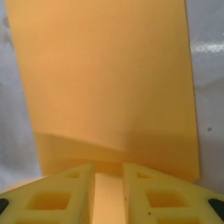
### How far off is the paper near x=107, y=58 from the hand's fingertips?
1.8 in

